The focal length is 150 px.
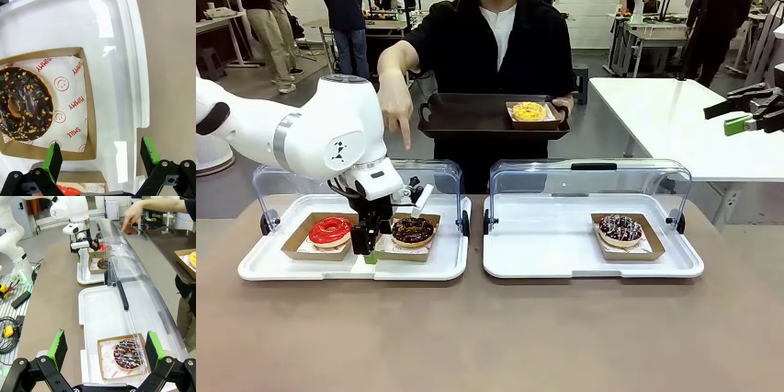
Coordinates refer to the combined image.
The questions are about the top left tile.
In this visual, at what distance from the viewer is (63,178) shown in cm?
20.5

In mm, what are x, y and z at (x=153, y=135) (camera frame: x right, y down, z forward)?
(81, 54, 203)

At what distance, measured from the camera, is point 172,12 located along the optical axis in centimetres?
14.4

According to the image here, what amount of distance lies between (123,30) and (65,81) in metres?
0.084

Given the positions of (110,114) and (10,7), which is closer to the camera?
(10,7)

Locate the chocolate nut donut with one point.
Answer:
[19, 104]

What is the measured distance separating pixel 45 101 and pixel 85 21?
0.313 feet

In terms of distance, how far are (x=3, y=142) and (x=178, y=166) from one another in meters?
0.221

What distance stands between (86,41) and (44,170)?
0.130 metres

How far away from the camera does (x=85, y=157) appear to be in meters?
0.173

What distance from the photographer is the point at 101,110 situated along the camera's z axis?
0.588 feet

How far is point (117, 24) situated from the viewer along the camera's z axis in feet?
0.462

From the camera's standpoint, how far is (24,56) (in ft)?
0.453

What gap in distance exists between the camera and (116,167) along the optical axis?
0.704 ft

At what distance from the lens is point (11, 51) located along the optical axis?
150mm

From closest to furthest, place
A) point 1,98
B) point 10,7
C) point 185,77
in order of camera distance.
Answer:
point 10,7 → point 1,98 → point 185,77

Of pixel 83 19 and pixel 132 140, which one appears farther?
pixel 132 140

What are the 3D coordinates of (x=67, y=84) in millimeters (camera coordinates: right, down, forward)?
(-35, -16, 167)
